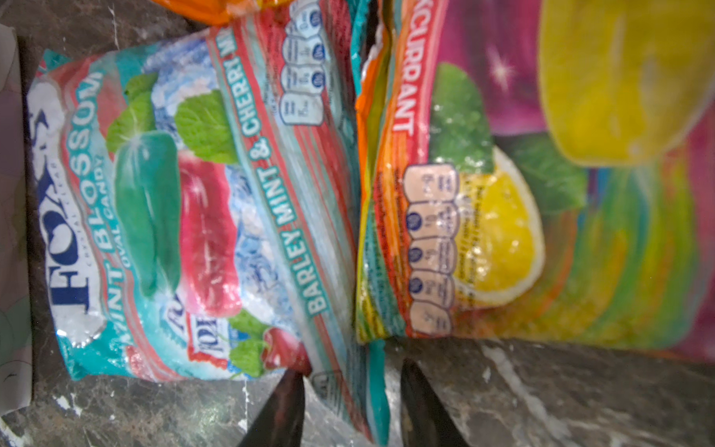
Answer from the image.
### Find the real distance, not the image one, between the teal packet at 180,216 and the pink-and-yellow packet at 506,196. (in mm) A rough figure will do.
83 mm.

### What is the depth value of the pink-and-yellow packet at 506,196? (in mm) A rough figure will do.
52 mm.

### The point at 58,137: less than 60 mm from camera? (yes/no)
No.

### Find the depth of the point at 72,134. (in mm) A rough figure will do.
91 mm.

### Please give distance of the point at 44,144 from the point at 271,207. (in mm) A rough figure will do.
102 mm.

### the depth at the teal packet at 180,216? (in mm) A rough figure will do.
75 mm.

